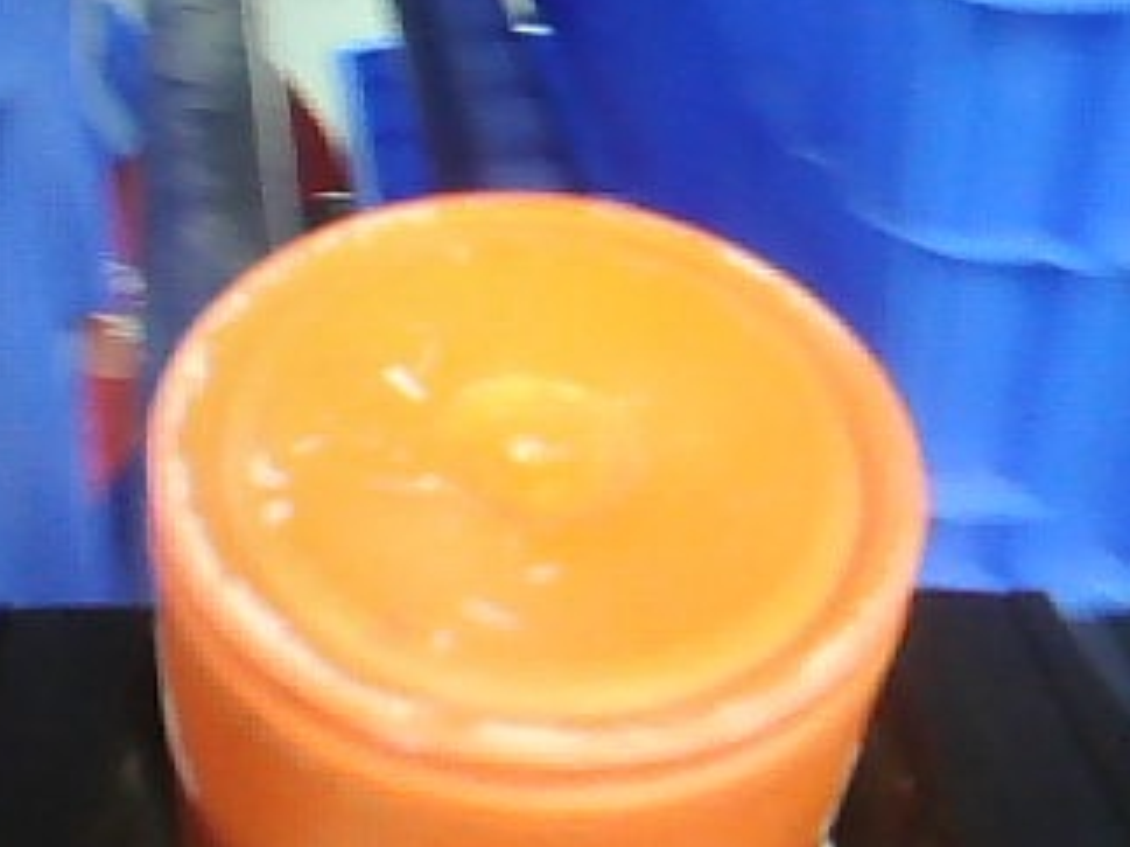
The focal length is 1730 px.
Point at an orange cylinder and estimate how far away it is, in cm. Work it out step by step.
Pixel: (537, 495)
Edge pixels: (162, 665), (883, 665)
Apparent size = 883 - 162 = 721 px
Physical size ≈ 3.6 cm
Depth = focal length × physical size / apparent size = 1730 × 3.6 / 721 = 8.6 cm
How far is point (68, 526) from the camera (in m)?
0.24
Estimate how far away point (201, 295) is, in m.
0.40
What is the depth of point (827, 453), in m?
0.09
